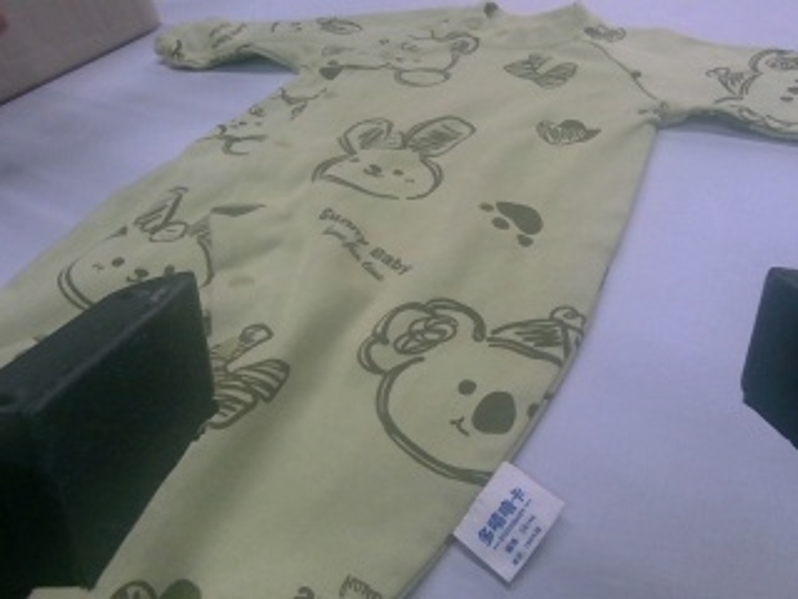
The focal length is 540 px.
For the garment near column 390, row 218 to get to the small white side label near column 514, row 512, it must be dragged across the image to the right.
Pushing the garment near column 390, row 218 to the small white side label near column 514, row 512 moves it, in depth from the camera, closer
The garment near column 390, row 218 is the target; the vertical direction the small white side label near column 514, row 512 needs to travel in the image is up.
